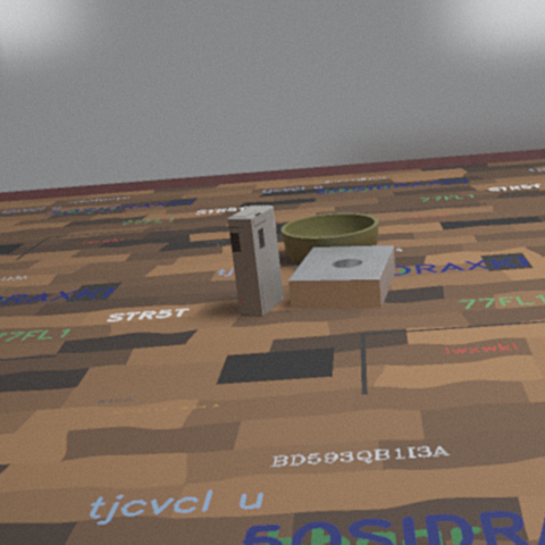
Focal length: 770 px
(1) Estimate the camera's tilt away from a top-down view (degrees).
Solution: approximately 73°
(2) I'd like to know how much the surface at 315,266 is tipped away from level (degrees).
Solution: approximately 0°
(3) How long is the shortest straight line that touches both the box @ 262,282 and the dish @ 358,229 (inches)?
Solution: approximately 3 inches
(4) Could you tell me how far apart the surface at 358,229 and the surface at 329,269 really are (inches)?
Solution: approximately 5 inches
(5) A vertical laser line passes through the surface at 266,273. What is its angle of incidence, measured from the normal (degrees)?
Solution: approximately 90°
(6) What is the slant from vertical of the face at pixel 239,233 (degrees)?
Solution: approximately 0°
